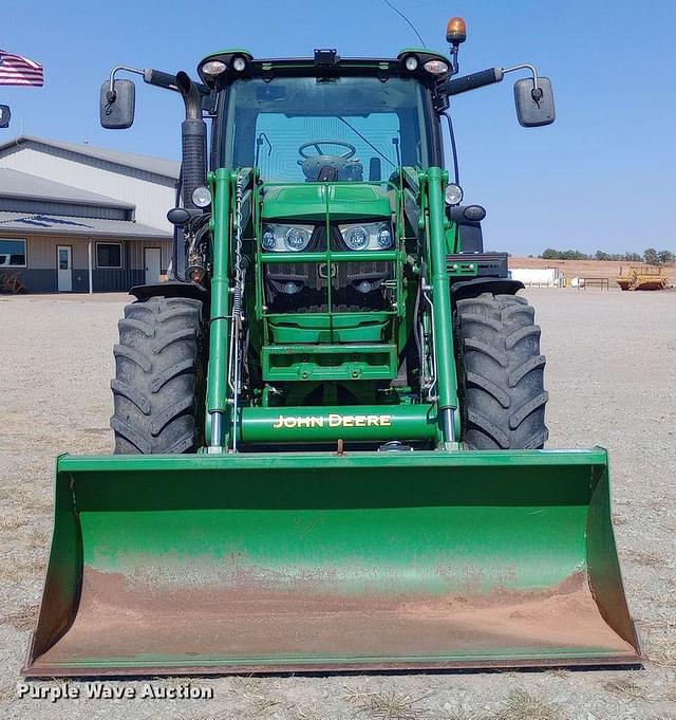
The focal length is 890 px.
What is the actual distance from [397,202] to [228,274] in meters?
1.06

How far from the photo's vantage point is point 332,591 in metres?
3.87

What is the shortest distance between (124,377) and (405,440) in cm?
154

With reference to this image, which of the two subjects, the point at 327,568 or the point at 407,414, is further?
the point at 407,414

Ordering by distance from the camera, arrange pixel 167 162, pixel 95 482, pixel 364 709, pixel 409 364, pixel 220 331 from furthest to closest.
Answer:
pixel 167 162 > pixel 409 364 > pixel 220 331 > pixel 95 482 > pixel 364 709

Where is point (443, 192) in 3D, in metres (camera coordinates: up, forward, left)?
(0.96, 5.15, -0.61)

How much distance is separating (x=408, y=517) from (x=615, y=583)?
91cm

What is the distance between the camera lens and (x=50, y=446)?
308 inches

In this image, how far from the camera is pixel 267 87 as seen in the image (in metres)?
5.93

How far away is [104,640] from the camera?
3.52 meters

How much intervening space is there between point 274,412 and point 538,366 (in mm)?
1438

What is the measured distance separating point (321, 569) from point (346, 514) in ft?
0.86

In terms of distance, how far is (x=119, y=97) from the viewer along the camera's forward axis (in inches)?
218

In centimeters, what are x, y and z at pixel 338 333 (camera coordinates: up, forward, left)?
(15, 515, 0)

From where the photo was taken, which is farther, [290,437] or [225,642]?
[290,437]

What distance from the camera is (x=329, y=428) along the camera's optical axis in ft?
15.6

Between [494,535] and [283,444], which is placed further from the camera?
[283,444]

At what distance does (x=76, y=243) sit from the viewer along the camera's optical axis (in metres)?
37.7

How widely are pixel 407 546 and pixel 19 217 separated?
3468 centimetres

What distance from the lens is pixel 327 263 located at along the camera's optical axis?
504 centimetres

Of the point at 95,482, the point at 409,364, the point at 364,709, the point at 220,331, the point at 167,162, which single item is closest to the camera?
the point at 364,709

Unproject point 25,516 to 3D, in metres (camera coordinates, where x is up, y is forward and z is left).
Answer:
(-0.99, 5.68, 1.99)

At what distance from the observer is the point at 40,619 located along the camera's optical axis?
3389mm
